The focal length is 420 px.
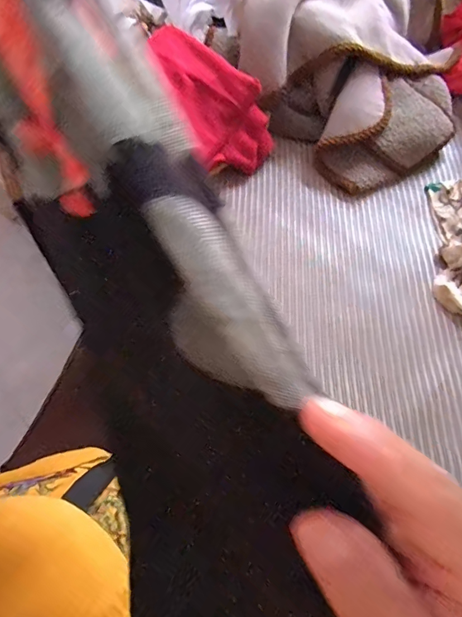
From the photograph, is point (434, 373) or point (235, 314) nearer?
point (235, 314)

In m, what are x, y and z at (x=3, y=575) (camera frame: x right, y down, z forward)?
(-0.106, 0.124, 0.194)

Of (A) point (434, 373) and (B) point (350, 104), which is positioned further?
(B) point (350, 104)

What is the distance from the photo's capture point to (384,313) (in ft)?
1.83

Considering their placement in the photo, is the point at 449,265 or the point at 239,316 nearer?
the point at 239,316

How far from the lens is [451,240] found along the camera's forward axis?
58.9 centimetres

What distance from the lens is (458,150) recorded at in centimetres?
68.1

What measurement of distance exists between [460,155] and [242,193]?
36.2 cm

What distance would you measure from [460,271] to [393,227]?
114 mm

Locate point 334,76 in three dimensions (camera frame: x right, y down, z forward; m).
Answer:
(0.159, -0.354, 0.634)

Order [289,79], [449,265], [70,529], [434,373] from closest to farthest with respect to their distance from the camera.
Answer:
[70,529] < [434,373] < [449,265] < [289,79]

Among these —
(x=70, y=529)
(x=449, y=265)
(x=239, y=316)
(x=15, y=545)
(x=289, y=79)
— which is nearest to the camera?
(x=239, y=316)

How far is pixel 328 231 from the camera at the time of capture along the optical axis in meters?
0.62

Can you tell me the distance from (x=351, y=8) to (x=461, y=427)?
0.62m

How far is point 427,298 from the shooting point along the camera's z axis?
565mm

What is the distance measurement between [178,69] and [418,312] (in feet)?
1.56

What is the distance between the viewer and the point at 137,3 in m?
0.77

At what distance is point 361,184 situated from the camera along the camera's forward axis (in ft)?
2.05

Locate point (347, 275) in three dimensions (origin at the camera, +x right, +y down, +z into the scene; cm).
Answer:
(16.2, -4.6, 57.8)

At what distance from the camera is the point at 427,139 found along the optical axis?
62.8cm

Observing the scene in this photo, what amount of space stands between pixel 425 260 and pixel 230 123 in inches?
13.32

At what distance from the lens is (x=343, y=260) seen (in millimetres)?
589

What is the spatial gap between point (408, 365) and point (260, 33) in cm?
52.2
